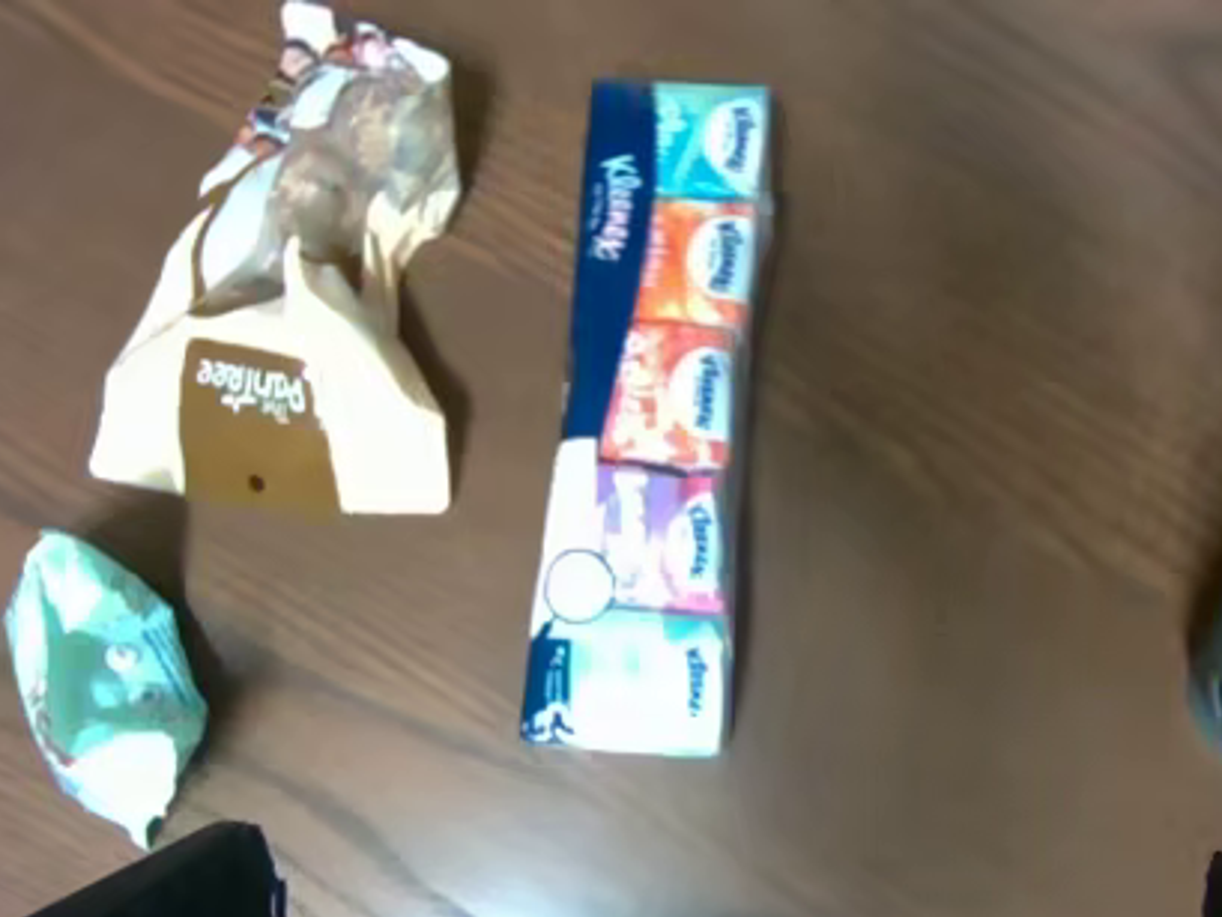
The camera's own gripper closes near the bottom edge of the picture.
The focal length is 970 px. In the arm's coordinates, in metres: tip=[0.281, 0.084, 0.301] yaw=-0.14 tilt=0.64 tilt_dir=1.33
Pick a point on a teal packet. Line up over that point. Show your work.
Teal packet: at (115, 706)
Going straight down, the gripper lands at: (685, 759)
Offset right in the image ≈ -0.214 m
Offset up in the image ≈ 0.017 m
Image right, in the arm's axes = (cos(yaw), sin(yaw)) = (cos(-0.14), sin(-0.14)) = (0.990, -0.140)
Image up, in the arm's axes = (-sin(yaw), cos(yaw)) = (0.140, 0.990)
Move = offset right × image right + offset up × image up = -0.214 × (0.990, -0.140) + 0.017 × (0.140, 0.990) = (-0.209, 0.047) m
New position = tip + move = (0.281, 0.084) + (-0.209, 0.047) = (0.072, 0.131) m
Distance to move = √((-0.209)² + 0.047²) = 0.214 m
Lined up before the move (within 0.02 m)? 0.214 ≥ 0.02, so no
